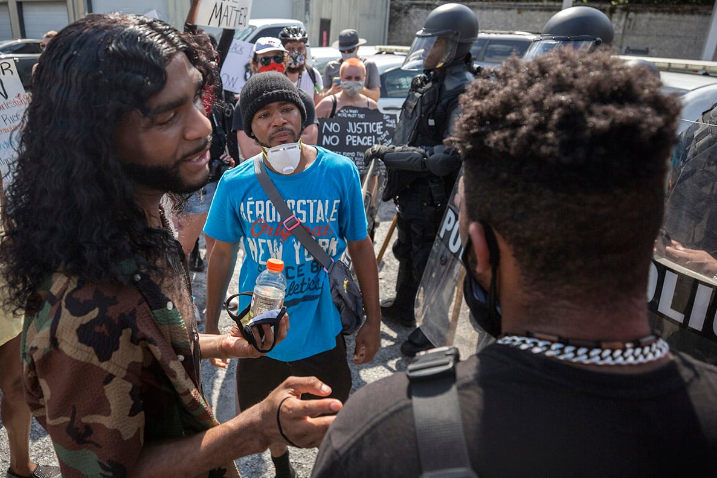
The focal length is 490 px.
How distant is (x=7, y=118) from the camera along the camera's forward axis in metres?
4.40

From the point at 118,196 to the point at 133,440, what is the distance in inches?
22.9

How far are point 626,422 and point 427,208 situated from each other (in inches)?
124

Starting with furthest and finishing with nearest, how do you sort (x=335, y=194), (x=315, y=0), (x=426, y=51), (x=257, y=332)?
1. (x=315, y=0)
2. (x=426, y=51)
3. (x=335, y=194)
4. (x=257, y=332)

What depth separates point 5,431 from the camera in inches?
121

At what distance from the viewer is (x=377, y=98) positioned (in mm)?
6258

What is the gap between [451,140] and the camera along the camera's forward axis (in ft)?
3.30

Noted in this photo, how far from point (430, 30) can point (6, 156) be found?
387 centimetres

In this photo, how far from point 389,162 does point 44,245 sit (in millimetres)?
2721

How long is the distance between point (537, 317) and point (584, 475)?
259 millimetres

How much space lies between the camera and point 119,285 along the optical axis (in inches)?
45.9

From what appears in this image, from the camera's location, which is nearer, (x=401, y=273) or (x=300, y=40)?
(x=401, y=273)

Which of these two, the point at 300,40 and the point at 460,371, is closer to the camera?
the point at 460,371

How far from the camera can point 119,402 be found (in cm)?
111

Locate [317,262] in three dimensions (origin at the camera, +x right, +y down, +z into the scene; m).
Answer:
(-0.20, 0.11, 2.39)

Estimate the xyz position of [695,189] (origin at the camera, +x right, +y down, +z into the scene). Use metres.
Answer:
(1.43, -0.21, 2.02)

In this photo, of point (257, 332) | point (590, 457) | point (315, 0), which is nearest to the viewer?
point (590, 457)

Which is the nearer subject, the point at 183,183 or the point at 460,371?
the point at 460,371

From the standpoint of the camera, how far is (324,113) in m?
5.32

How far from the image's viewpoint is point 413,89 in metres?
4.03

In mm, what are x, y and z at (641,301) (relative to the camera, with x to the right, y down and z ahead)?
(524, 115, 887)

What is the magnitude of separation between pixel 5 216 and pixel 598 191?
1.43 meters

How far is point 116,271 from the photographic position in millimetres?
1148
